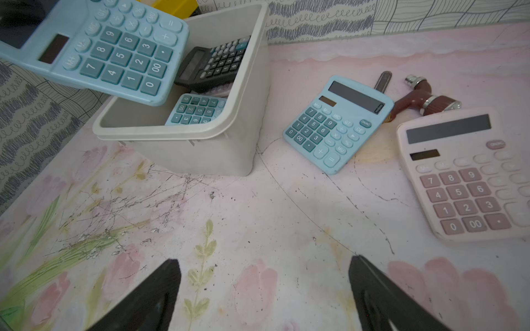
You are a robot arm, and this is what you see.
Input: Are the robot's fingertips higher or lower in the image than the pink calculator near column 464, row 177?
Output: lower
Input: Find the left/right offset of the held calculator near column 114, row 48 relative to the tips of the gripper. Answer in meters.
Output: left by 0.159
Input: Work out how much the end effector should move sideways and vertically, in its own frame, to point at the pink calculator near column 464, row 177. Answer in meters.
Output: right by 0.243, down by 0.028
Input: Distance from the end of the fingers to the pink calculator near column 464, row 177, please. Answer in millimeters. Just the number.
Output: 279
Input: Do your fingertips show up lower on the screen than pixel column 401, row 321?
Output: no
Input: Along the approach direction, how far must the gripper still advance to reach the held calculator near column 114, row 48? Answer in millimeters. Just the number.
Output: 162
